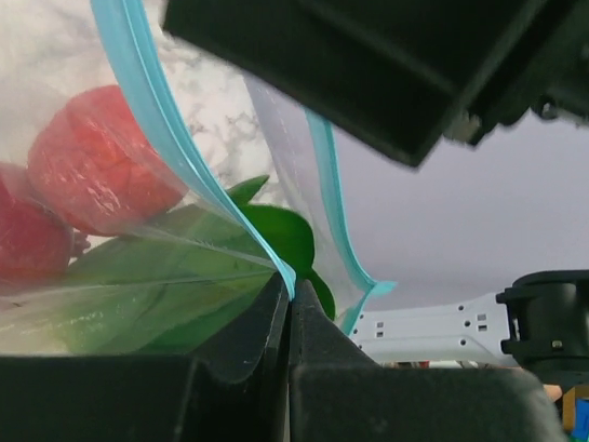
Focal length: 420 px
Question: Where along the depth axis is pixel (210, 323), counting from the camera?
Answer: 6.6in

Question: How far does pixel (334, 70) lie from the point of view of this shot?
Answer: 4.4in

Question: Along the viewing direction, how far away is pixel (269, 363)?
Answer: 3.0in

